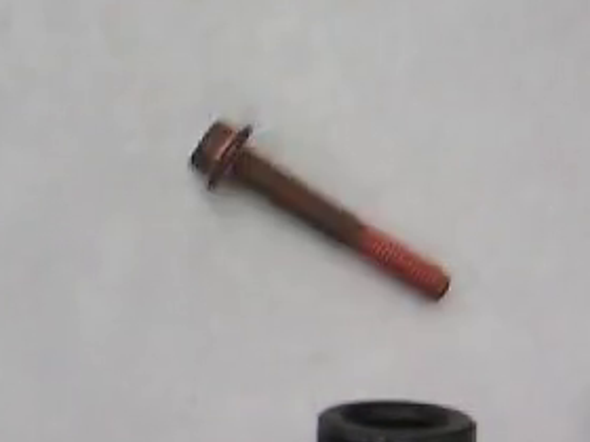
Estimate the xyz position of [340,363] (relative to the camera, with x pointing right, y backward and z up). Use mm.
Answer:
(12, -278, -38)

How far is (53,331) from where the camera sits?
278mm

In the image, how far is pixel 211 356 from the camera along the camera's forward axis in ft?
0.911

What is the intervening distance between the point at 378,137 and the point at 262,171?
0.034 meters

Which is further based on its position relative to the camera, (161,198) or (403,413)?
(161,198)

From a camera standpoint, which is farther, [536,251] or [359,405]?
[536,251]

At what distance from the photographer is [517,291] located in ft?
0.915

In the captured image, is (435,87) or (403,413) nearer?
(403,413)

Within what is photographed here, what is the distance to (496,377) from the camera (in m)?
0.277

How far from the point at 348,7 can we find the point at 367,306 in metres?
0.081

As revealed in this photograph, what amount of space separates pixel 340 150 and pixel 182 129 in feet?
0.139

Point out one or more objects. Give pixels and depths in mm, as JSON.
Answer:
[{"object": "bolt", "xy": [319, 213], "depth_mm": 271}]

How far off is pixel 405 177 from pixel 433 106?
2.1 cm

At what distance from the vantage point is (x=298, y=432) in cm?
27.7

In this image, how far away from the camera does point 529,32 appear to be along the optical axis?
284mm

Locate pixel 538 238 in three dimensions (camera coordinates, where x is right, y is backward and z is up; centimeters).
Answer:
(6.6, -28.0, -0.5)

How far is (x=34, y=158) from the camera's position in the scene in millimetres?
281

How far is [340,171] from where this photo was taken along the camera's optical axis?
0.922 ft
